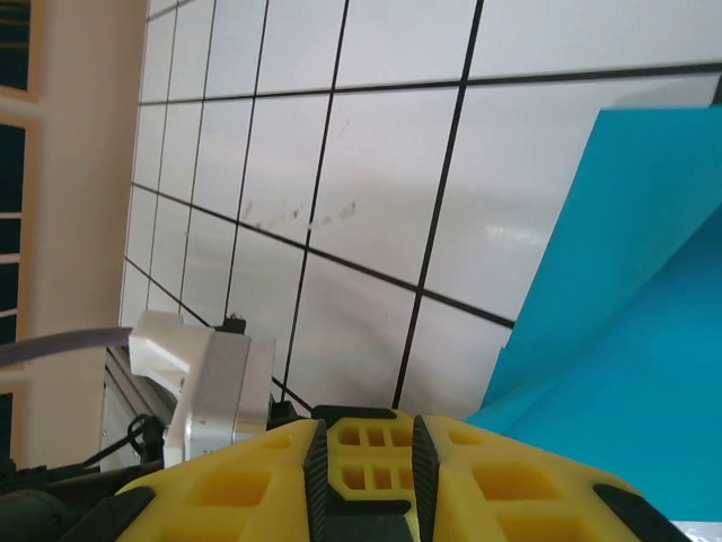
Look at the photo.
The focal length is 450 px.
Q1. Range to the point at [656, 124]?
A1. 6 inches from the camera.

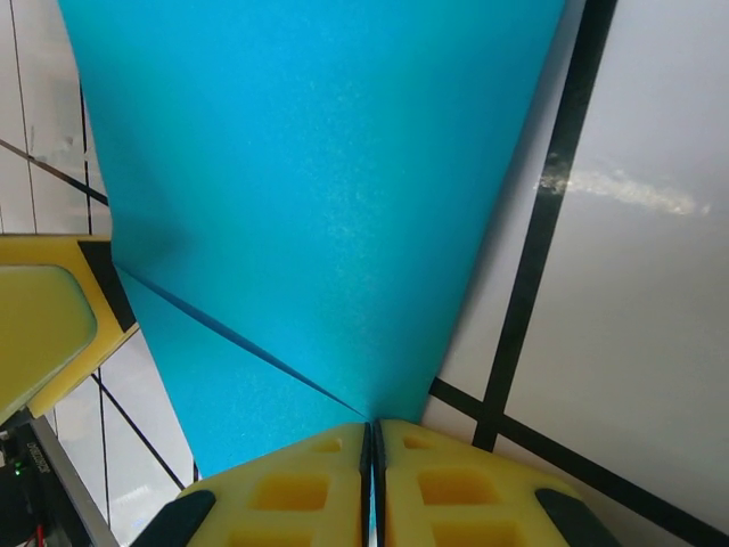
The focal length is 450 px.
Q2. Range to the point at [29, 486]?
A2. 14 inches from the camera.

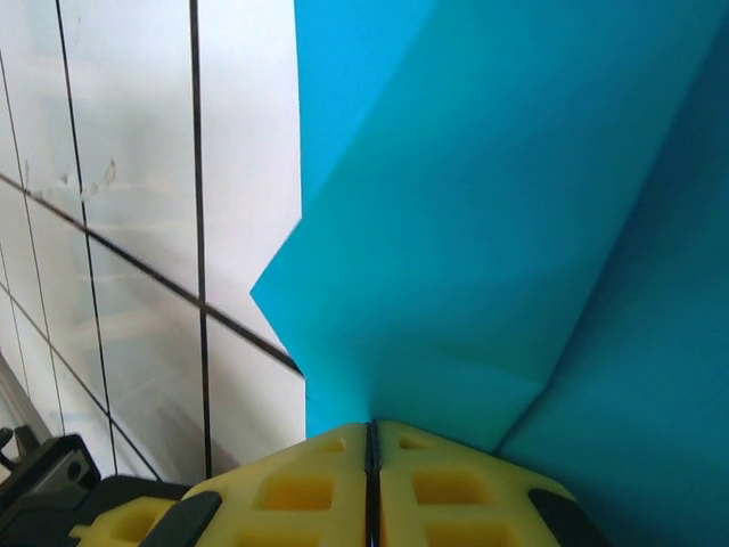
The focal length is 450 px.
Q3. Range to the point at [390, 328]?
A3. 3 inches from the camera.

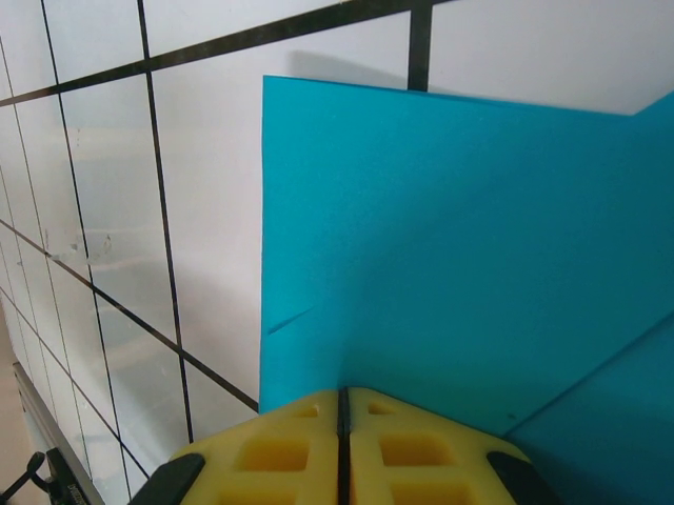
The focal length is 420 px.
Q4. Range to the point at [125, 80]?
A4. 6 inches from the camera.

